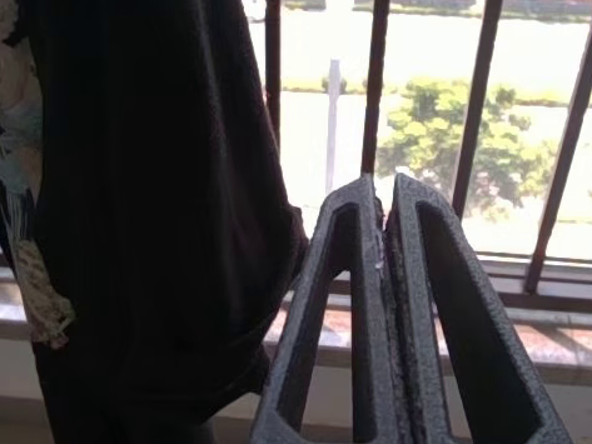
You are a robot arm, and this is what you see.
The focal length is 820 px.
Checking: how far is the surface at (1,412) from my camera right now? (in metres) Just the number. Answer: 1.49
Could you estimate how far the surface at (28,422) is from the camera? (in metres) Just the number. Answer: 1.51
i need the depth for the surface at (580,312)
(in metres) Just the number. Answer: 1.35
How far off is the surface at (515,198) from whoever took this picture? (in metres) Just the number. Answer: 1.36
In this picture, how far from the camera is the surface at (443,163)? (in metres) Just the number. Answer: 1.31
